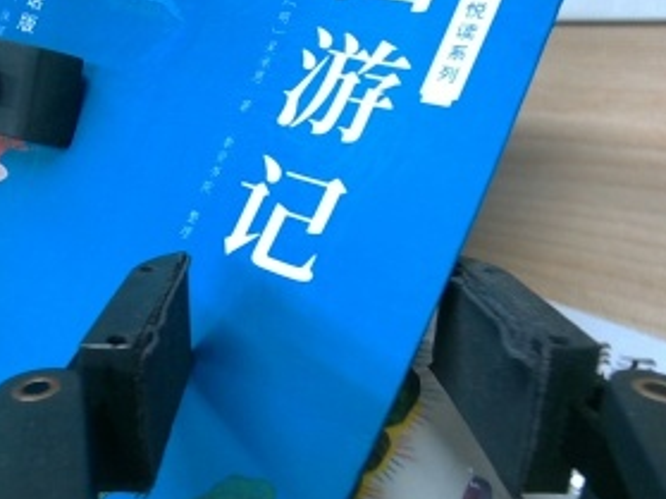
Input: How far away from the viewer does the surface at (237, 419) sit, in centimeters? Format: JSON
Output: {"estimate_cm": 9.1}
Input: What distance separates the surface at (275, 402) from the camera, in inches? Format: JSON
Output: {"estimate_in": 3.6}
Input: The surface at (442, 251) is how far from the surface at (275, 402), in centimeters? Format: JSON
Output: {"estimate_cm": 3.9}
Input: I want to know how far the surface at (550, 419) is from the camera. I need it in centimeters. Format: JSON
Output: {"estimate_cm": 7.1}
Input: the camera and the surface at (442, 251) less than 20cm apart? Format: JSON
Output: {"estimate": true}
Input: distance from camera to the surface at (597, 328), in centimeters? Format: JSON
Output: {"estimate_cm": 12.0}
